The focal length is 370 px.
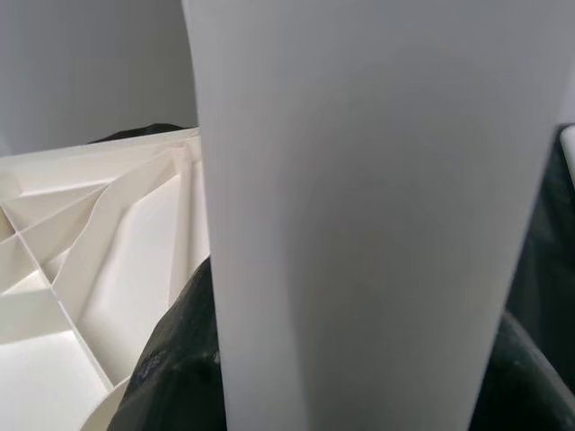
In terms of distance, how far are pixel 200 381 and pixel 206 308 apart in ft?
0.038

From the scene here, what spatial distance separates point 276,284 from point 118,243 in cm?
23.7

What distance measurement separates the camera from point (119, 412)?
0.183 feet

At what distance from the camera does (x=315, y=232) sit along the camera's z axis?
5.3 cm

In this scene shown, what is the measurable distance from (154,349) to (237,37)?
0.165ft

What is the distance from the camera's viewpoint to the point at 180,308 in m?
0.064

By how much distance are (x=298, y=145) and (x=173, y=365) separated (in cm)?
3.9

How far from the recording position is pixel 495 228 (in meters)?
0.053

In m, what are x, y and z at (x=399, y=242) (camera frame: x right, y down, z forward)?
(0.016, 0.005, 0.053)

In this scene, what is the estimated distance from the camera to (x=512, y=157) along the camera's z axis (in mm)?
49

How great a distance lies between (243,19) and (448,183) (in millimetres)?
35

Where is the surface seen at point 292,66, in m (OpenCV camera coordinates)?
(0.000, -0.018, 0.046)

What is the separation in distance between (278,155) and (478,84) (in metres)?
0.027

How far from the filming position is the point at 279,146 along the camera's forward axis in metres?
0.049

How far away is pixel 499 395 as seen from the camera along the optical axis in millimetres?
63

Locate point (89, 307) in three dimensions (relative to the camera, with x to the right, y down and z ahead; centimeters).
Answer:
(-11.6, 5.6, 20.7)

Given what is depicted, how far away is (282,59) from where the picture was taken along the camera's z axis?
0.046 metres

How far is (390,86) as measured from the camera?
0.149 ft
